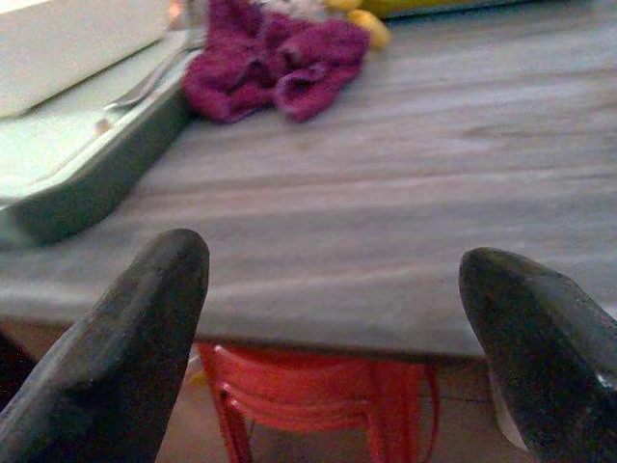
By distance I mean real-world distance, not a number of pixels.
Input: What is the direct line distance between the spot at (35, 254) and the spot at (362, 325)?
Output: The segment joining the spot at (35, 254) and the spot at (362, 325) has a length of 15.1 cm.
Input: What is the direct line distance between the spot at (544, 279) and the spot at (339, 30)?
Output: The segment joining the spot at (544, 279) and the spot at (339, 30) has a length of 23.4 cm.
Input: What is the direct line distance between the spot at (530, 238) and the spot at (295, 193)?
Output: The segment joining the spot at (530, 238) and the spot at (295, 193) has a length of 10.0 cm.
Input: The spot at (544, 279) or the spot at (295, 193): which one is nearer the camera?
Output: Between the spot at (544, 279) and the spot at (295, 193), the one that comes first in depth is the spot at (544, 279).
Input: Determine whether the spot at (362, 325) is positioned at a distance of less than 8 cm from the camera. Write 1 for yes and 0 for no.
Output: 0
Input: How much distance separates the camera from the spot at (477, 224)?
Output: The spot at (477, 224) lies at roughly 15.4 cm from the camera.
Input: What is the depth value of the spot at (35, 254)?
Output: The camera is separated from the spot at (35, 254) by 17.6 cm.
